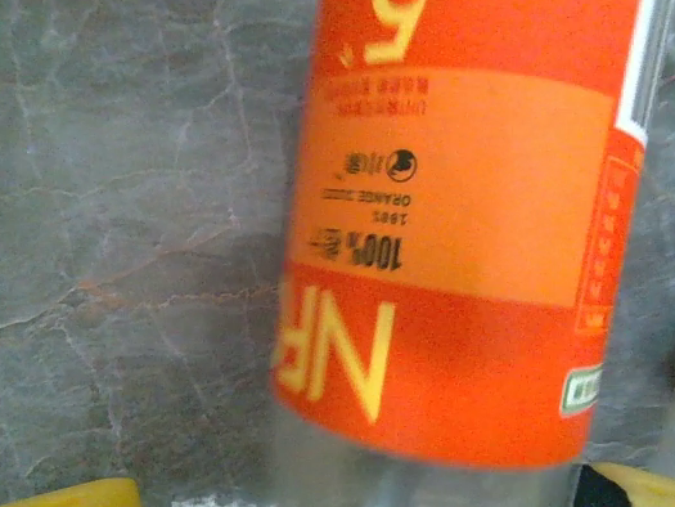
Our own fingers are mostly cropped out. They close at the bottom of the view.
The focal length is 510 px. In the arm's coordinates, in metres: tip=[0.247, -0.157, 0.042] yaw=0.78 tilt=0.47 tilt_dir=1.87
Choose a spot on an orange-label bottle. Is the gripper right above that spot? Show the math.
Orange-label bottle: at (472, 151)
Going straight down, the gripper lands at: (333, 447)
Offset right in the image ≈ 0.011 m
Offset up in the image ≈ 0.055 m
Image right, in the arm's axes = (cos(yaw), sin(yaw)) = (cos(0.78), sin(0.78)) = (0.711, 0.703)
Image up, in the arm's axes = (-sin(yaw), cos(yaw)) = (-0.703, 0.711)
Move = offset right × image right + offset up × image up = 0.011 × (0.711, 0.703) + 0.055 × (-0.703, 0.711) = (-0.031, 0.047) m
Goal = tip + move = (0.247, -0.157) + (-0.031, 0.047) = (0.216, -0.110) m
Length of the move = √((-0.031)² + 0.047²) = 0.056 m
Lined up (within 0.02 m)? 0.056 ≥ 0.02, so no
